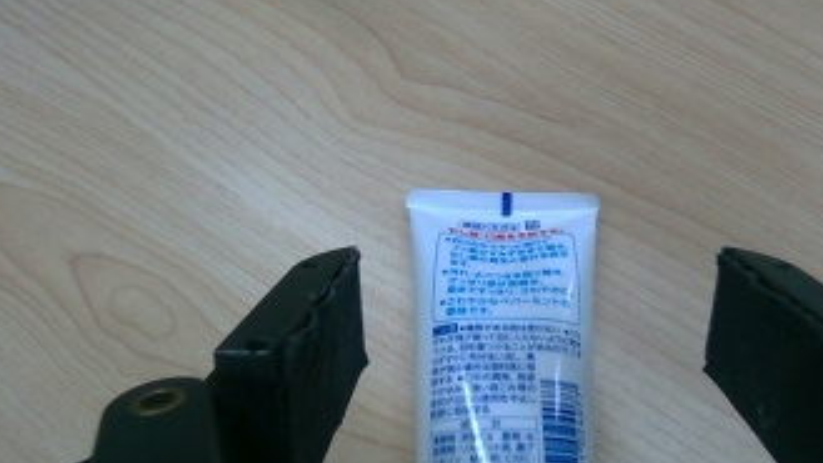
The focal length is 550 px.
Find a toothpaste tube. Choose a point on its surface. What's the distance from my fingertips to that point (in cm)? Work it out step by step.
Where the fingertips would meet: pixel (532, 279), depth: about 11.2 cm
Toothpaste tube: pixel (504, 244), depth: about 16.3 cm
Ahead = object depth - fingertip depth = 16.3 - 11.2 = 5.1 cm
Right of the fingertips: about -0.4 cm
Down from the fingertips: about -0.8 cm
Distance = sqrt(ahead^2 + right^2 + down^2) = sqrt(5.1^2 + (-0.4)^2 + (-0.8)^2) = 5.2 cm
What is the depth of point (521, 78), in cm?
20.5
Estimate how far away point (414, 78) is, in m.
0.205
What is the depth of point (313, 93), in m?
0.202
